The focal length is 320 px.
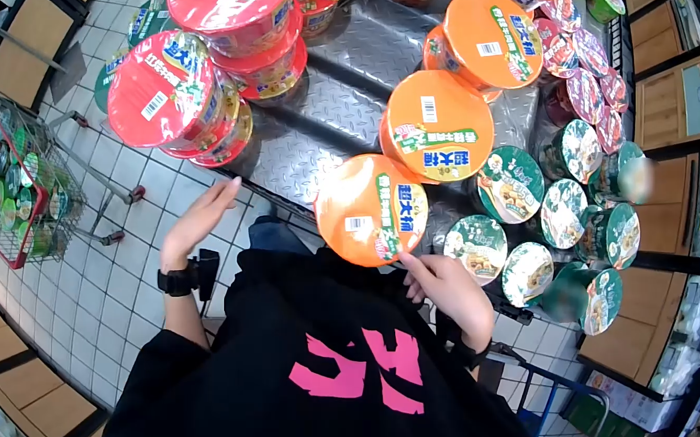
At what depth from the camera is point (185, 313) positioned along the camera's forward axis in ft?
1.214

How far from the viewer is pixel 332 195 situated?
1.405 ft

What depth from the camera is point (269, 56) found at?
36.8 centimetres

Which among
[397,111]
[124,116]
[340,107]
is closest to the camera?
[124,116]

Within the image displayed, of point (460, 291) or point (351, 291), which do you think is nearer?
point (460, 291)

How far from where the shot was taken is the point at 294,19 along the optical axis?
37.1cm

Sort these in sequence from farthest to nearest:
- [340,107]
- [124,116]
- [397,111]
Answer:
1. [340,107]
2. [397,111]
3. [124,116]

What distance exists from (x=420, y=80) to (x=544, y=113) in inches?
17.97

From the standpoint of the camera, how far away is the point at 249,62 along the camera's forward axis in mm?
364

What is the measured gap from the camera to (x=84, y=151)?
4.440 feet

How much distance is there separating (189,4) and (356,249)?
36.2cm

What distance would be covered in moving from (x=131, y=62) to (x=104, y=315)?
69.80 inches

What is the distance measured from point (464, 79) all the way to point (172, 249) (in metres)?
0.442

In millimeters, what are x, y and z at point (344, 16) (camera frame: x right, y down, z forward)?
(-8, -390, 539)

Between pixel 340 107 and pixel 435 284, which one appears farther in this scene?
pixel 340 107

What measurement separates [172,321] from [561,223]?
26.28 inches

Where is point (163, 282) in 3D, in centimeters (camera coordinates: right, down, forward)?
(-22.9, 8.3, 34.5)

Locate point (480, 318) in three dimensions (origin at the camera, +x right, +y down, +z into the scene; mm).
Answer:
(147, 114, 332)

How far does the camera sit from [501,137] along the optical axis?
1.895 ft

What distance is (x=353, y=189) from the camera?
0.426m

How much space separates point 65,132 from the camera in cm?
125.8

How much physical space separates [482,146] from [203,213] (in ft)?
1.232
